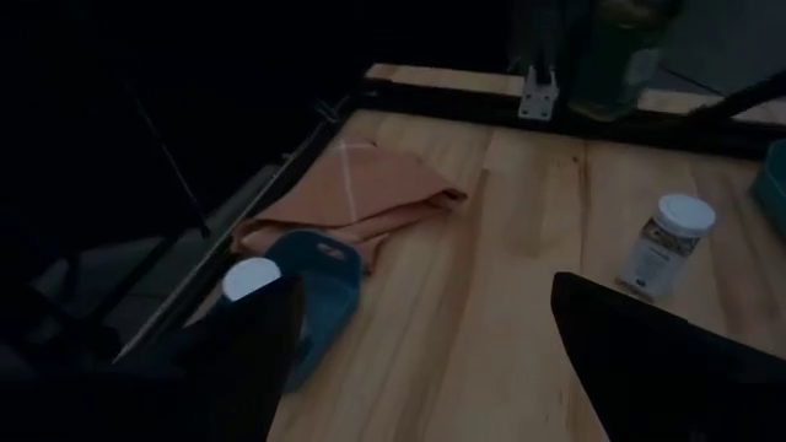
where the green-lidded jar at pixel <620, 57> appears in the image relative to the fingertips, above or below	Above.
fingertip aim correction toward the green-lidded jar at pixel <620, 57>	Right: 15.8 cm, then up: 7.3 cm.
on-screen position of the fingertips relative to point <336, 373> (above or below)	Above.
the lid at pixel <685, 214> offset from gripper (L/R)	Right: 24.4 cm.
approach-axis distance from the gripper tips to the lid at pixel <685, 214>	23.3 cm.
